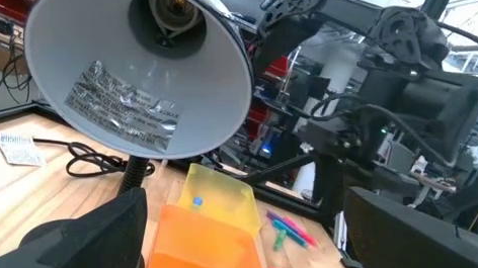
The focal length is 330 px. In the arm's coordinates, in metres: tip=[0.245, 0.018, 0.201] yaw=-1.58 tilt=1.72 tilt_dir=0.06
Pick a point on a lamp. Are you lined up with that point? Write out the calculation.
Lamp: pixel (136, 59)
Going straight down, the gripper lands: below the image
Offset right in the image ≈ -0.095 m
Offset up in the image ≈ 0.163 m
Image right, in the arm's axes = (cos(yaw), sin(yaw)) = (cos(-1.58), sin(-1.58)) = (-0.009, -1.000)
Image up, in the arm's axes = (-sin(yaw), cos(yaw)) = (1.000, -0.009)
Move = offset right × image right + offset up × image up = -0.095 × (-0.009, -1.000) + 0.163 × (1.000, -0.009) = (0.164, 0.094) m
New position = tip + move = (0.245, 0.018) + (0.164, 0.094) = (0.409, 0.112) m
Length of the move = √(0.164² + 0.094²) = 0.189 m
Lined up (within 0.02 m)? 0.189 ≥ 0.02, so no
